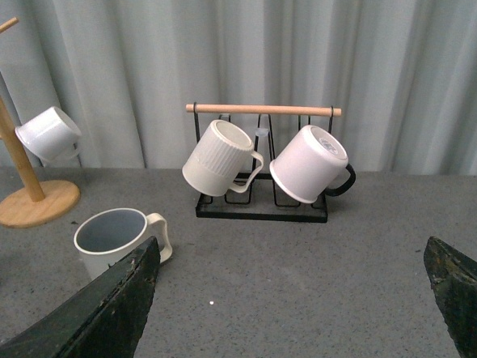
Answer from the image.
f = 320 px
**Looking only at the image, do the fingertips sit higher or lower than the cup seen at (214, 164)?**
In the image, the fingertips appear lower than the cup seen at (214, 164).

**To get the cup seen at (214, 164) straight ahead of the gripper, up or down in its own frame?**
The gripper should go down.

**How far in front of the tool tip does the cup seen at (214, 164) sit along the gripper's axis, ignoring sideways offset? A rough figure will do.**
I'd say 35 cm.

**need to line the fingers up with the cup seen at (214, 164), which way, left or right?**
Should be left.

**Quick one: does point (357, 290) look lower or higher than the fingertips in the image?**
Point (357, 290) is lower in the image.

